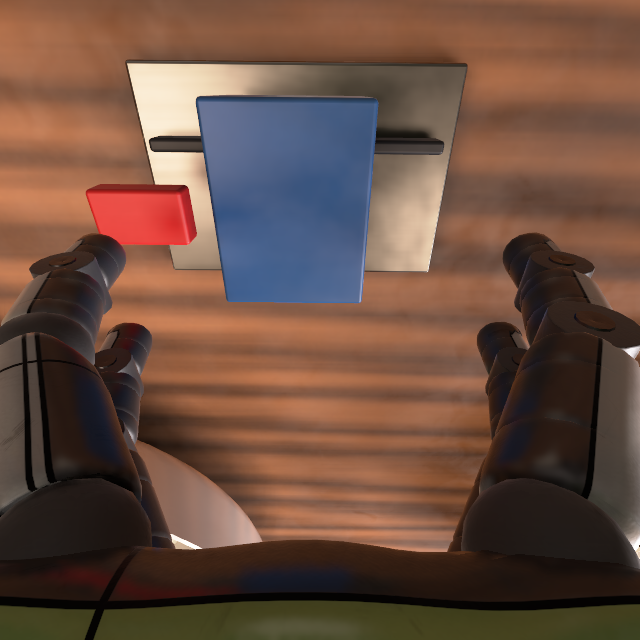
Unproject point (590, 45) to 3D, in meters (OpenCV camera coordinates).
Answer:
(0.145, -0.147, 0.189)

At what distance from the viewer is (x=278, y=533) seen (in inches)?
18.40

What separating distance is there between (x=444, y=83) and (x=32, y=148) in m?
0.245

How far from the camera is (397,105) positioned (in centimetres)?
19.4

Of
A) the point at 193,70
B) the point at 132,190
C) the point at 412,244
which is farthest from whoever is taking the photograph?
the point at 412,244

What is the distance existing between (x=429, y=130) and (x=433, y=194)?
3.6cm

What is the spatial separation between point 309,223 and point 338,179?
0.023 metres

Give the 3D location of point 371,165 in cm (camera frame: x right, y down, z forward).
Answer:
(2.1, -6.4, 14.6)

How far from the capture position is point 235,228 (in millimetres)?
160

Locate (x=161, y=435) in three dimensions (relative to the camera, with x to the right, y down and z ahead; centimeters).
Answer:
(-16.2, 11.8, 36.2)

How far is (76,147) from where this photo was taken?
0.217 metres

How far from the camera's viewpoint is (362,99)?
0.134 meters

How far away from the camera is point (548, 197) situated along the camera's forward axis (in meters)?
0.232

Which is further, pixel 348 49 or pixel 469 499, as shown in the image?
pixel 348 49

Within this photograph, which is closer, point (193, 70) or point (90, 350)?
point (90, 350)

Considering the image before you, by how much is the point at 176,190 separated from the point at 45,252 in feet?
0.573

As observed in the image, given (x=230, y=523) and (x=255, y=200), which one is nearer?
(x=255, y=200)

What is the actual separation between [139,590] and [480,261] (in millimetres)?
269

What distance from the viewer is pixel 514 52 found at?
191 millimetres

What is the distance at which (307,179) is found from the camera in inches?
5.85

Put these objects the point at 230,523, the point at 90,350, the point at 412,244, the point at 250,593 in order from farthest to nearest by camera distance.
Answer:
the point at 230,523 → the point at 412,244 → the point at 90,350 → the point at 250,593

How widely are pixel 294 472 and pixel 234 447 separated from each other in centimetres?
7.5

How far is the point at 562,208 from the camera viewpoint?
236mm
